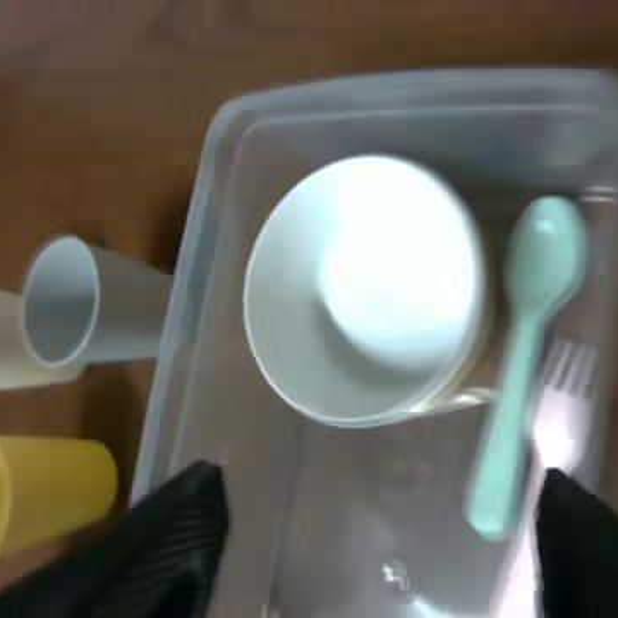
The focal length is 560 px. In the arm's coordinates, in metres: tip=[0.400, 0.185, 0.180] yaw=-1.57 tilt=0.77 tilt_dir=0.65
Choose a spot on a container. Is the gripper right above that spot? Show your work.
Container: pixel (354, 543)
Where the gripper would land: (578, 441)
Error right in the image ≈ -0.121 m
Error up in the image ≈ -0.060 m
Image right, in the arm's axes = (cos(yaw), sin(yaw)) = (cos(-1.57), sin(-1.57)) = (0.001, -1.000)
Image up, in the arm's axes = (-sin(yaw), cos(yaw)) = (1.000, 0.001)
Move = error right × image right + error up × image up = -0.121 × (0.001, -1.000) + (-0.060) × (1.000, 0.001) = (-0.060, 0.121) m
Target = tip + move = (0.400, 0.185) + (-0.060, 0.121) = (0.340, 0.306) m
Distance to move = √((-0.060)² + 0.121²) = 0.135 m
Lined up (within 0.02 m)? 0.135 ≥ 0.02, so no
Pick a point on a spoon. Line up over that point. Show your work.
Spoon: pixel (545, 263)
Where the gripper would land: (578, 441)
Error right in the image ≈ -0.009 m
Error up in the image ≈ 0.080 m
Image right, in the arm's axes = (cos(yaw), sin(yaw)) = (cos(-1.57), sin(-1.57)) = (0.001, -1.000)
Image up, in the arm's axes = (-sin(yaw), cos(yaw)) = (1.000, 0.001)
Move = error right × image right + error up × image up = -0.009 × (0.001, -1.000) + 0.080 × (1.000, 0.001) = (0.080, 0.009) m
Target = tip + move = (0.400, 0.185) + (0.080, 0.009) = (0.480, 0.194) m
Distance to move = √(0.080² + 0.009²) = 0.081 m
Already lined up (within 0.02 m)? 0.081 ≥ 0.02, so no
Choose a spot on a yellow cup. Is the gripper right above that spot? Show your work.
Yellow cup: pixel (30, 486)
Where the gripper would land: (578, 441)
Error right in the image ≈ -0.307 m
Error up in the image ≈ -0.037 m
Image right, in the arm's axes = (cos(yaw), sin(yaw)) = (cos(-1.57), sin(-1.57)) = (0.001, -1.000)
Image up, in the arm's axes = (-sin(yaw), cos(yaw)) = (1.000, 0.001)
Move = error right × image right + error up × image up = -0.307 × (0.001, -1.000) + (-0.037) × (1.000, 0.001) = (-0.037, 0.307) m
Target = tip + move = (0.400, 0.185) + (-0.037, 0.307) = (0.363, 0.492) m
Distance to move = √((-0.037)² + 0.307²) = 0.309 m
Lined up (within 0.02 m)? 0.309 ≥ 0.02, so no
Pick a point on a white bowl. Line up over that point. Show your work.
White bowl: pixel (366, 272)
Where the gripper would land: (578, 441)
Error right in the image ≈ -0.095 m
Error up in the image ≈ 0.082 m
Image right, in the arm's axes = (cos(yaw), sin(yaw)) = (cos(-1.57), sin(-1.57)) = (0.001, -1.000)
Image up, in the arm's axes = (-sin(yaw), cos(yaw)) = (1.000, 0.001)
Move = error right × image right + error up × image up = -0.095 × (0.001, -1.000) + 0.082 × (1.000, 0.001) = (0.082, 0.095) m
Target = tip + move = (0.400, 0.185) + (0.082, 0.095) = (0.482, 0.280) m
Distance to move = √(0.082² + 0.095²) = 0.125 m
Already lined up (within 0.02 m)? 0.125 ≥ 0.02, so no
